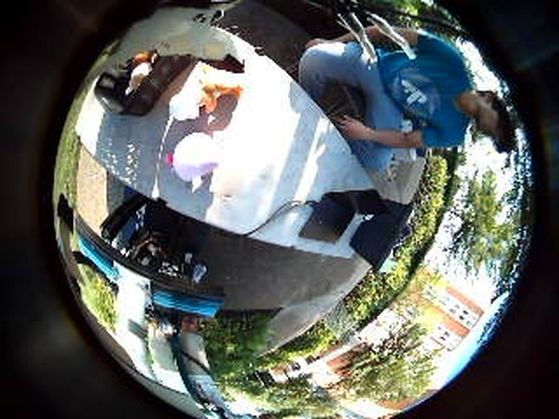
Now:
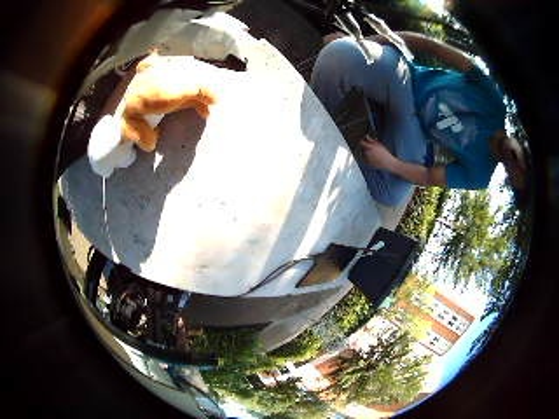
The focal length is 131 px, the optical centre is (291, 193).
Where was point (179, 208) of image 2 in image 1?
[219, 147]
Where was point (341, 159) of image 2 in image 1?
[323, 126]
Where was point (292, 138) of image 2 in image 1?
[286, 111]
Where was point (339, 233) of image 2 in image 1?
[332, 185]
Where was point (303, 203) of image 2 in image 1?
[297, 153]
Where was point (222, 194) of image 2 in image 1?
[246, 140]
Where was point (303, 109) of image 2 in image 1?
[290, 94]
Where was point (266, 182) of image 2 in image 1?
[271, 135]
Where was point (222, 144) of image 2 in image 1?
[247, 112]
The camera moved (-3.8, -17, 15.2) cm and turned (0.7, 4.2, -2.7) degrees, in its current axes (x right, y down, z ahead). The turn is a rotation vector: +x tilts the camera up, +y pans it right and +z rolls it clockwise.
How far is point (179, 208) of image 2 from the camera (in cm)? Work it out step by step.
Same point in image 1: (219, 147)
Lens distortion: too large to triangulate
Depth ≈ 18.4 cm
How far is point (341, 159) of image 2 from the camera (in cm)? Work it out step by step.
Same point in image 1: (323, 126)
Lens distortion: too large to triangulate
Depth ≈ 35.9 cm
